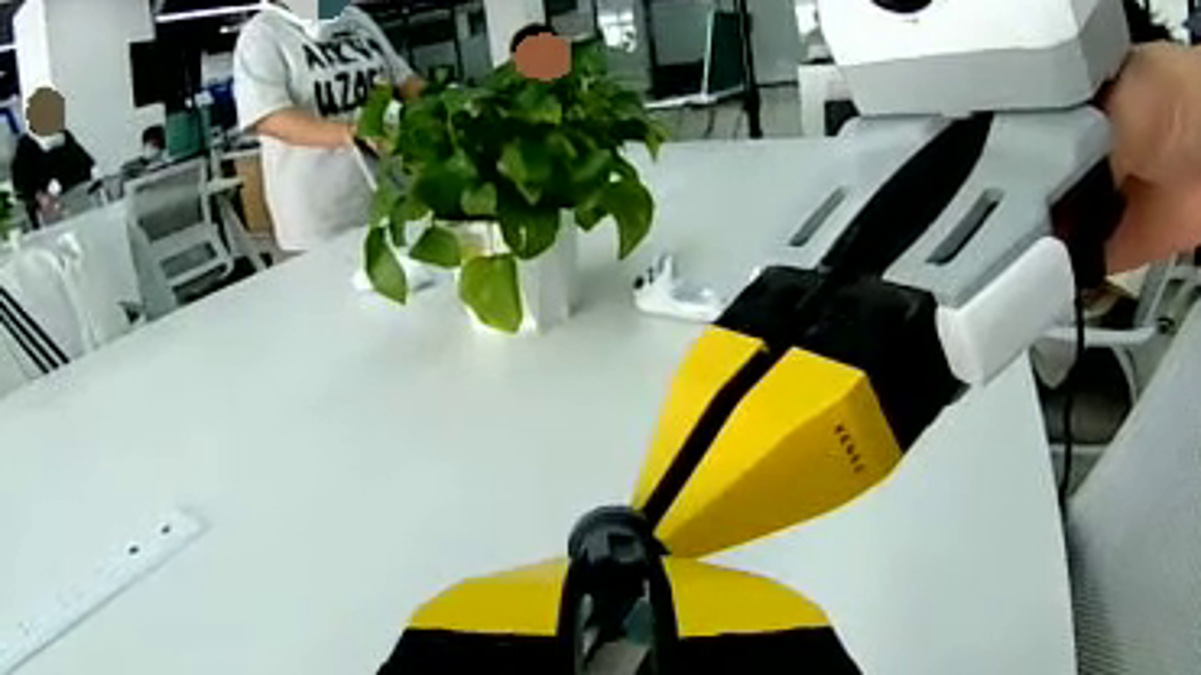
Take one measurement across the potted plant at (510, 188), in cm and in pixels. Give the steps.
True size: about 26.8 cm
Edges: (487, 75), (538, 326)
Size in pixels = sqrt((538 - 487)^2 + (326 - 75)^2) = 256 px
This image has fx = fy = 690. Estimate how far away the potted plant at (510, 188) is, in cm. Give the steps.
Distance from the camera = focal length * true size / size in pixels = 690 * 26.8 / 256 = 72.2 cm
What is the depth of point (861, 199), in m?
0.162
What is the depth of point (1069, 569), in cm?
30.8
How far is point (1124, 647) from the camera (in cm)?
22.9
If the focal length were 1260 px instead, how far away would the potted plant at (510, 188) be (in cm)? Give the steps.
Distance from the camera = focal length * true size / size in pixels = 1260 * 26.8 / 256 = 131.9 cm
